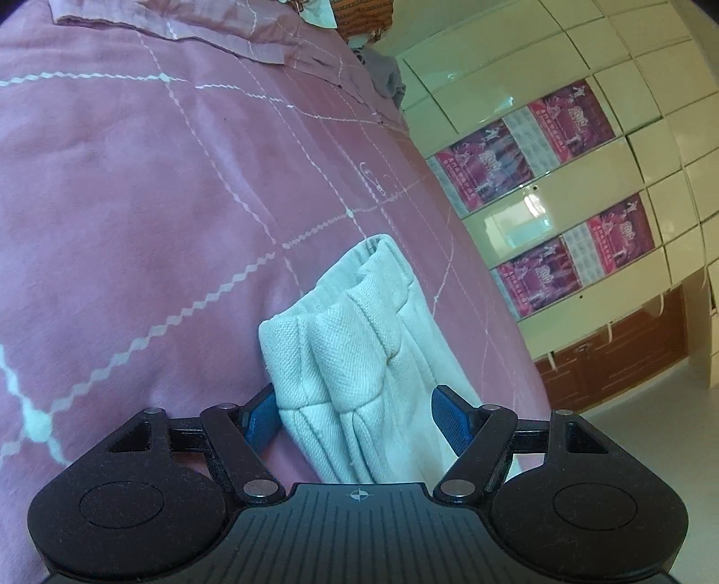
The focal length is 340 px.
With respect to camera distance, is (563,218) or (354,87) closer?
(354,87)

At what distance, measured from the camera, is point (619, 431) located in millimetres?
2340

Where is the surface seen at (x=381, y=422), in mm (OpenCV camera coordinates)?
(10, 46, 139)

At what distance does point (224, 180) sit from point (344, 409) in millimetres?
143

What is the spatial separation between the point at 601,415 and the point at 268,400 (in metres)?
3.628

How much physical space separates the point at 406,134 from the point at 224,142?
1196mm

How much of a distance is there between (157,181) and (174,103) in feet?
0.259

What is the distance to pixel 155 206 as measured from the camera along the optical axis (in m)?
0.126

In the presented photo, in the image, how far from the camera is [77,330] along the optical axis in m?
0.079

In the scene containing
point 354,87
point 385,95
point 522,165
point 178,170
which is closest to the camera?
point 178,170

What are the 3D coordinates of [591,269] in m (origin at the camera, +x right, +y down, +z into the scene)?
(1.467, -0.281, 1.759)

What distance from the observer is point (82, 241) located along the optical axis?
0.296 feet

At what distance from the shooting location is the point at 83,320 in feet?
0.269

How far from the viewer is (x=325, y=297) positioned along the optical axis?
0.592ft

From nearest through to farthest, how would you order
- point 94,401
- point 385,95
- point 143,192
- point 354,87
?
point 94,401 < point 143,192 < point 354,87 < point 385,95

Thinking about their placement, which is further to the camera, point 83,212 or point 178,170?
point 178,170

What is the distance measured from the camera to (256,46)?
1.035 feet

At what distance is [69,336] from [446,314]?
44.5 centimetres

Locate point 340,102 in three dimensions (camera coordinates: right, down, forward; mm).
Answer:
(-32, -370, 510)

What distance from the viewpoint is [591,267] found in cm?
175.4

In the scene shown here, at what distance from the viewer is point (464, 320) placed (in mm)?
528

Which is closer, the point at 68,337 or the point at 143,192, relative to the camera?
the point at 68,337

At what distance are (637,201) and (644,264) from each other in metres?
0.426
